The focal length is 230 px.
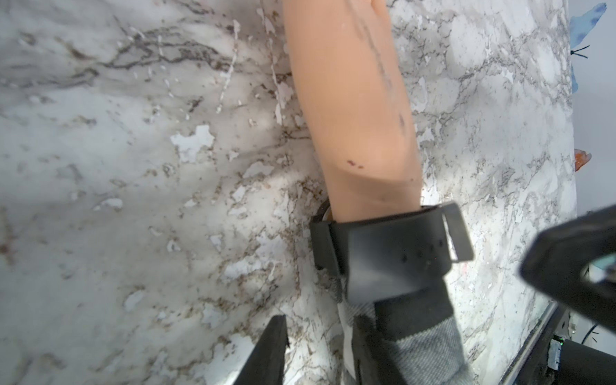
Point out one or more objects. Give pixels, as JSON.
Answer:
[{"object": "black watch", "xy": [388, 247]}]

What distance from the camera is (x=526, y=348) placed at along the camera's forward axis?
28.4 cm

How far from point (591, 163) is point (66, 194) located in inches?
29.56

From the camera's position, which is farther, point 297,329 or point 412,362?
point 297,329

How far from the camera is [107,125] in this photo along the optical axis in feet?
0.27

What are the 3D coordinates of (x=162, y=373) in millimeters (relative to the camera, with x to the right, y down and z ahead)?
(-55, 64, 90)

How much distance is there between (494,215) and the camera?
0.785 ft

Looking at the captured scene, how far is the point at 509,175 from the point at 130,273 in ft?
1.14

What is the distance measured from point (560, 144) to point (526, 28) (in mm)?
210

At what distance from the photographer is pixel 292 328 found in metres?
0.12

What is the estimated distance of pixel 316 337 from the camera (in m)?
0.12

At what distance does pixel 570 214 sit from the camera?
0.41 m

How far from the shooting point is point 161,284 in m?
0.09

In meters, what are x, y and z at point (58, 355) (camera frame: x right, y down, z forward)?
(-0.079, 0.048, 0.076)

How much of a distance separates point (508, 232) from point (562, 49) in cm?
34.8

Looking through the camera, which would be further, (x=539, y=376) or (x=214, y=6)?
(x=539, y=376)

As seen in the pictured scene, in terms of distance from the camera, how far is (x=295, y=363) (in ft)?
0.39

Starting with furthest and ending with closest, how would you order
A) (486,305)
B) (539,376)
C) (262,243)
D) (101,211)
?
(539,376), (486,305), (262,243), (101,211)
